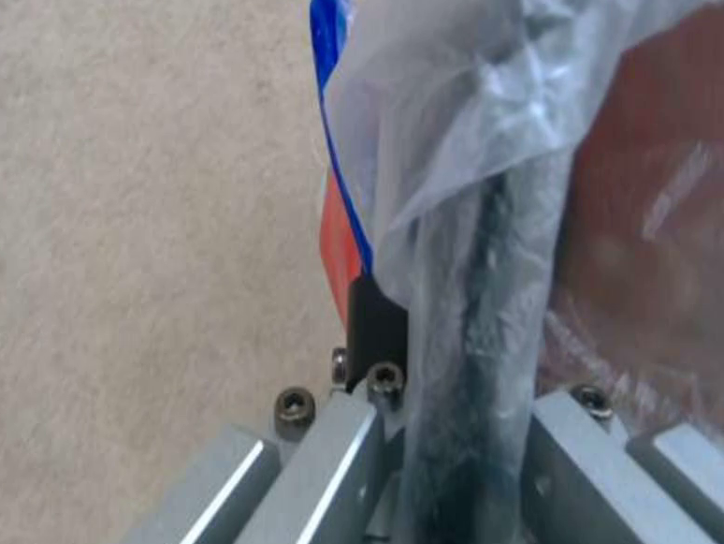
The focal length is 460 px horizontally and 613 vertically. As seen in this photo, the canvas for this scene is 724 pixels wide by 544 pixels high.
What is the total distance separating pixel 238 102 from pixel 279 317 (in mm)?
161

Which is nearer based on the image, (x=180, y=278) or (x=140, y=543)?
(x=140, y=543)

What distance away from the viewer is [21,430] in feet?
1.338

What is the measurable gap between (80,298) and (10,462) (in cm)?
12.2

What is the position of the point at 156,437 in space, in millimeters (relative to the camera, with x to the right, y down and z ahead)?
(-191, 115, 427)

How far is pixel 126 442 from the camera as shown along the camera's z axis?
42.2 cm

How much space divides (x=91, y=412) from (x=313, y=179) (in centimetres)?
26.1

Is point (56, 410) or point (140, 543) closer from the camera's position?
point (140, 543)

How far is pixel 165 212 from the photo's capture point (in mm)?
430

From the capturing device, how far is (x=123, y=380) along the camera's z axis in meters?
0.423

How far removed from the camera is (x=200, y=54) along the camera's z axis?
1.430ft

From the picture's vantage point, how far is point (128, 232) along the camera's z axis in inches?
16.73

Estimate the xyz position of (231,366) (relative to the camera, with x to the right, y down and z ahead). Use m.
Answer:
(-0.124, 0.067, 0.438)

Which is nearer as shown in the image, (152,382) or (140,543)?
(140,543)

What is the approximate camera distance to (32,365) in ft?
1.345

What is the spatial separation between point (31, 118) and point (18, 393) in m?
0.186

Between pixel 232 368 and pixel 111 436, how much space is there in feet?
0.382

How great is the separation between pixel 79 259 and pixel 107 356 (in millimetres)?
71

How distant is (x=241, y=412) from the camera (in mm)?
439

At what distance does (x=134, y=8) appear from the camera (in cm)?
42.5

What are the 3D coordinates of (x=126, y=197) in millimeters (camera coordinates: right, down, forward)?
(-219, -53, 425)
